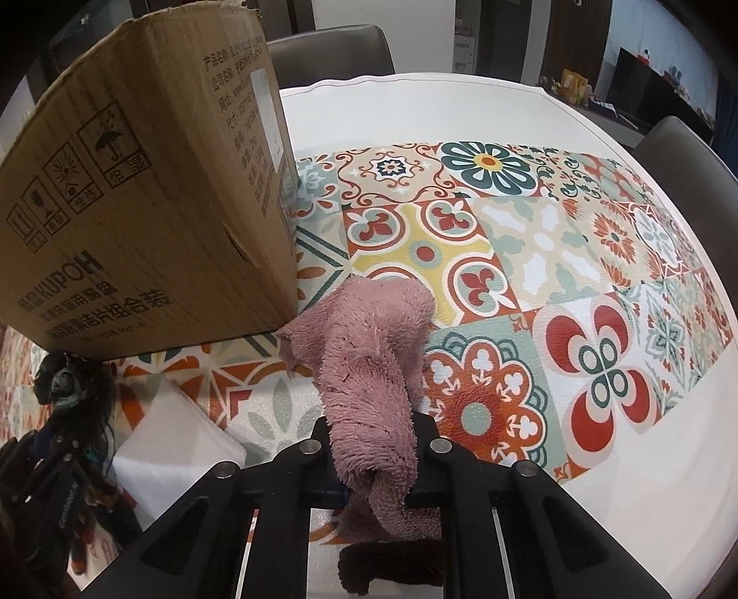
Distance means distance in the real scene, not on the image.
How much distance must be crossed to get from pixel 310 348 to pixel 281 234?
5.7 cm

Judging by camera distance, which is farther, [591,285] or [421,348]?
[591,285]

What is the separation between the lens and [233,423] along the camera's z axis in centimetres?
12.9

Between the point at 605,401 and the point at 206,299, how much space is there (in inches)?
8.48

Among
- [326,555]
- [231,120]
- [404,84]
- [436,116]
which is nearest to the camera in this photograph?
[231,120]

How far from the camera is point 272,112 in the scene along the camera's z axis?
12.3 cm

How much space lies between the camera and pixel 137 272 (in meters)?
0.081

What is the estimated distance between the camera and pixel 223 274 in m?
0.097

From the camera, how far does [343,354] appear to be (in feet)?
0.307

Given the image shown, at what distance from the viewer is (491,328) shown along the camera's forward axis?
0.146 metres

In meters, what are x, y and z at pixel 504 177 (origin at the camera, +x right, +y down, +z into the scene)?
(0.115, -0.123, 0.209)

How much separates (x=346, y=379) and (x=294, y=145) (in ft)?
0.882

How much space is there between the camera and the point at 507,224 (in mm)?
181

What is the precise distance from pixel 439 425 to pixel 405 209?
143 millimetres

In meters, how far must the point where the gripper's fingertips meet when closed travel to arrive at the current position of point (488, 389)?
0.056

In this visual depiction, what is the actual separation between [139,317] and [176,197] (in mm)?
84

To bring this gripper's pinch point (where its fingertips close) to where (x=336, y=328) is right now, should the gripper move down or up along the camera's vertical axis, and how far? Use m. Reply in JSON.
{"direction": "up", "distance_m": 0.032}

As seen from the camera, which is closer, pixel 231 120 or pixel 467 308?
pixel 231 120

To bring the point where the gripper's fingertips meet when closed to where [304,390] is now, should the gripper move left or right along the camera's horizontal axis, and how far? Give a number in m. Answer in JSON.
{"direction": "left", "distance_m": 0.035}

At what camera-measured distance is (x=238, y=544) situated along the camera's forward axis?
50mm

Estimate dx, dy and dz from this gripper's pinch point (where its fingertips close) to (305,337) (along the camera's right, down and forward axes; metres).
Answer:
(-0.033, -0.027, 0.002)

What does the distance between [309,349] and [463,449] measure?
8.2 cm

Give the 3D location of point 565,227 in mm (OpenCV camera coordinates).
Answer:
(152, -72, 180)

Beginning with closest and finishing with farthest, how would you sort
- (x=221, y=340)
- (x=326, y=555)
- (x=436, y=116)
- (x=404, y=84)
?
(x=326, y=555) < (x=221, y=340) < (x=436, y=116) < (x=404, y=84)

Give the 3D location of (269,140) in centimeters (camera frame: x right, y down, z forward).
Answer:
(-5.2, -9.0, 11.7)

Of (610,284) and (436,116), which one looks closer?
(610,284)

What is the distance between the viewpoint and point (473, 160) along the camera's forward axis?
222 mm
